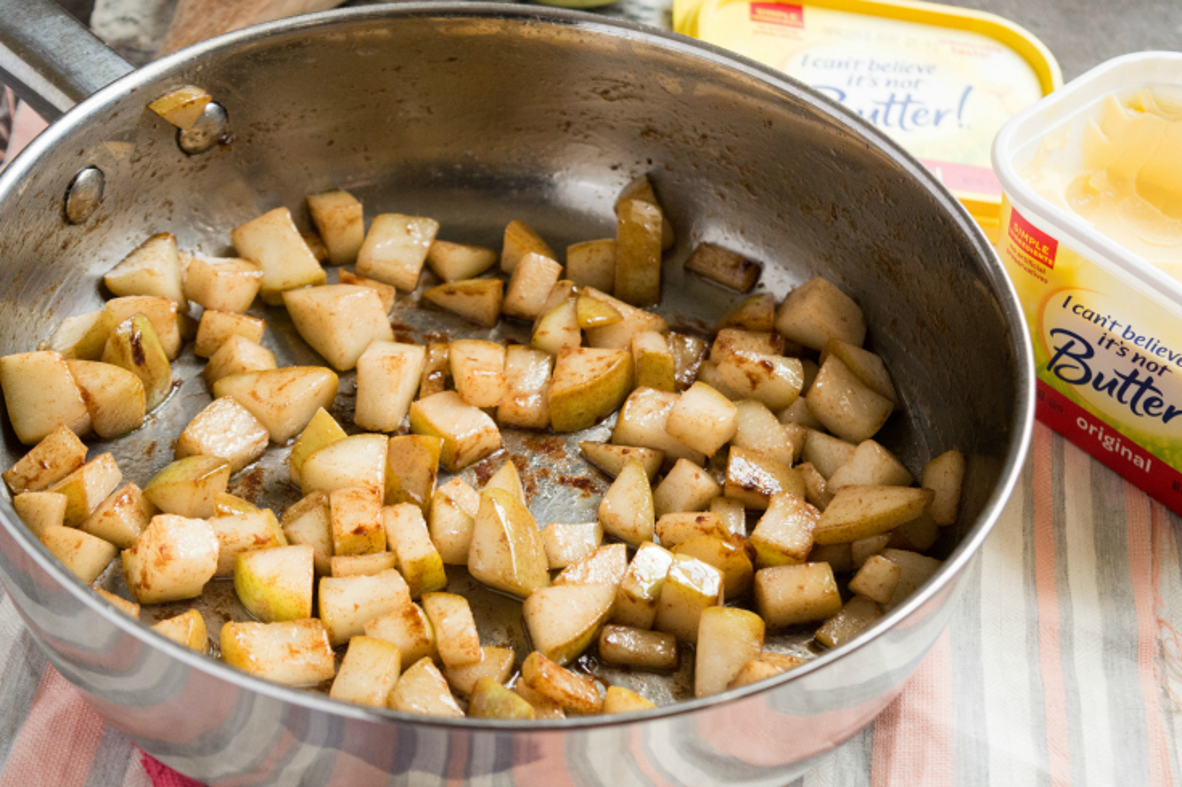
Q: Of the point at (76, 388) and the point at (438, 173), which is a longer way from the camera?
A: point at (438, 173)
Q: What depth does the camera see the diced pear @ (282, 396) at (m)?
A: 0.412
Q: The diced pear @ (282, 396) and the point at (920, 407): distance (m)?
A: 0.174
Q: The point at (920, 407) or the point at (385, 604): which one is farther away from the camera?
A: point at (920, 407)
